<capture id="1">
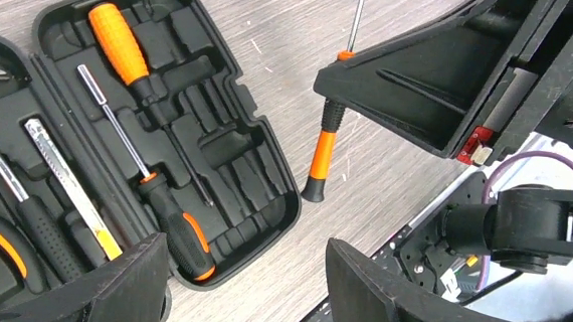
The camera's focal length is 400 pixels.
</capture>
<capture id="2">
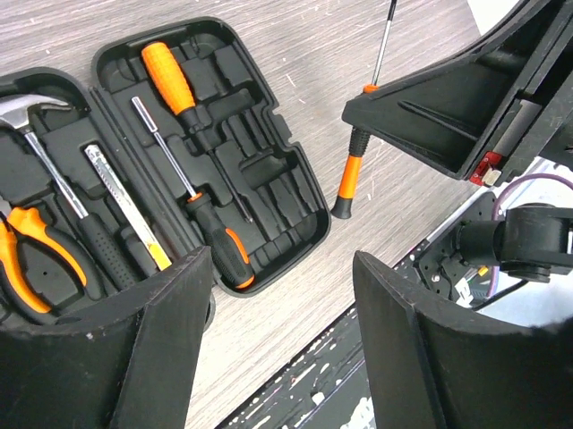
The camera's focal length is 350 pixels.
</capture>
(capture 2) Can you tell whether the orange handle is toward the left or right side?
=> left
